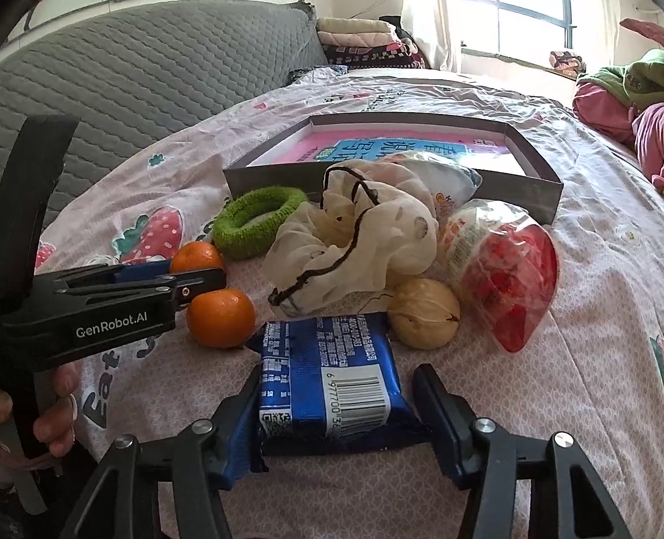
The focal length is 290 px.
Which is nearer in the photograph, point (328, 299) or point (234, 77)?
point (328, 299)

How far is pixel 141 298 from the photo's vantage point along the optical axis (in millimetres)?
98

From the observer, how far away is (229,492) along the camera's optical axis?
0.282ft

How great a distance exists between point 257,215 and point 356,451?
19.4 centimetres

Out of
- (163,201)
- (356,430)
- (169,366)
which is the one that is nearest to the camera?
(356,430)

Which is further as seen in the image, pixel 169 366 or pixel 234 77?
pixel 234 77

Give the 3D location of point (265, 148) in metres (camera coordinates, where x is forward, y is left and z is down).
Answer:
(0.319, 0.082, -0.148)

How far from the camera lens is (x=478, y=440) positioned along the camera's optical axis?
6.1cm

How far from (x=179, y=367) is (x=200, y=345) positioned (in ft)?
0.057

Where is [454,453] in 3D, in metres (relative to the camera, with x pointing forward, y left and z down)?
(0.059, -0.033, 0.049)

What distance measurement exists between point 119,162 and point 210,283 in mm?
702

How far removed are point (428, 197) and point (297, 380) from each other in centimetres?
10.5

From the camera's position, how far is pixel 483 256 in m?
0.104

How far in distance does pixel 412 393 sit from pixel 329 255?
6.7 centimetres

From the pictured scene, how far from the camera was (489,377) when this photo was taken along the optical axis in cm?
10.6

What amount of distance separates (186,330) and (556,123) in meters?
0.748

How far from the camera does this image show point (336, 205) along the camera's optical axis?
6.01 inches

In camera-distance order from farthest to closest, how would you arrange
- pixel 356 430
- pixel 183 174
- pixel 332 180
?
pixel 183 174 → pixel 332 180 → pixel 356 430

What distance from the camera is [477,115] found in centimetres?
45.6

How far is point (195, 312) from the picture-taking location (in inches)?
5.38

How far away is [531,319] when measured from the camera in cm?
9.5

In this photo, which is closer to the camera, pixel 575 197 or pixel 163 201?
pixel 575 197

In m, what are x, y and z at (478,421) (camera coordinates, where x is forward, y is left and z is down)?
(0.068, -0.043, 0.044)
